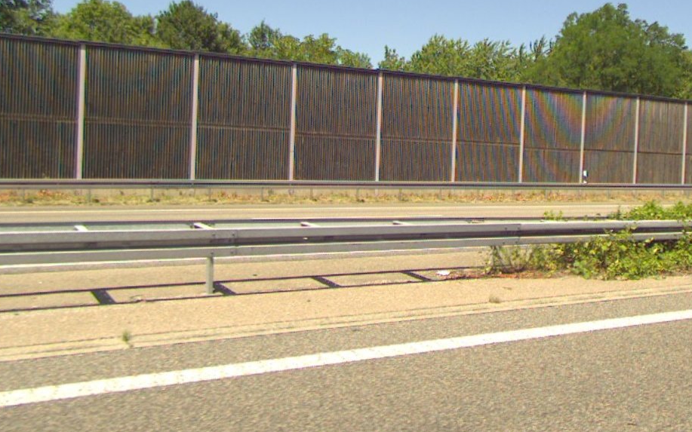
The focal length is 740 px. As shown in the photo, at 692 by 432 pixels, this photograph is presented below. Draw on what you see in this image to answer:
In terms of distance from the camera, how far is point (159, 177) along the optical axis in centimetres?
2575

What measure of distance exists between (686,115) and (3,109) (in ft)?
114

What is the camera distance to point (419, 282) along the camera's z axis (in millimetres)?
9079

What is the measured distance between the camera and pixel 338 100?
31.0 metres

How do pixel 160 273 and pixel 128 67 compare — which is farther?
pixel 128 67

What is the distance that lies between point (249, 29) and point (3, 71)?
35413 mm

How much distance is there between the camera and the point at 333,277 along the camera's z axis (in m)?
9.22

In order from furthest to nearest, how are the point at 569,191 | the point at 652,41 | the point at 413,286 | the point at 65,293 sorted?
the point at 652,41
the point at 569,191
the point at 413,286
the point at 65,293

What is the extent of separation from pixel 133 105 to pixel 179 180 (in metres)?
3.48

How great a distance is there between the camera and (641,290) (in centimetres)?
879

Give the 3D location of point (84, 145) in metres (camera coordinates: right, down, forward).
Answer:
(-9.19, -2.44, 26.70)

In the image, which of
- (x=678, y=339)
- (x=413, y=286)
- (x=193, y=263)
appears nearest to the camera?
(x=678, y=339)

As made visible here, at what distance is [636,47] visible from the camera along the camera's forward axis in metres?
49.9

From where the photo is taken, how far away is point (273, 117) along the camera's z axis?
2986 cm

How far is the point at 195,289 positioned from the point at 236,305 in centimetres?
96

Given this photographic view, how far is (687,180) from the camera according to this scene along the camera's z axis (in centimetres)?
3844

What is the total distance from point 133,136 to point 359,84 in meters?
9.54

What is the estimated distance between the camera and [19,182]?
2390 cm

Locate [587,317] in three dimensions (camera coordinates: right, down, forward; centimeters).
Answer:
(237, 95, 723)

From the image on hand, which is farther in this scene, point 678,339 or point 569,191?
point 569,191

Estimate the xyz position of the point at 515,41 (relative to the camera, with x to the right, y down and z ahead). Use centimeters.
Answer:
(1546, -1519, 6581)

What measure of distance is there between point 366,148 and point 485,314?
24.8 metres

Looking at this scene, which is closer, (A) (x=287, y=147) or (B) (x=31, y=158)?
(B) (x=31, y=158)
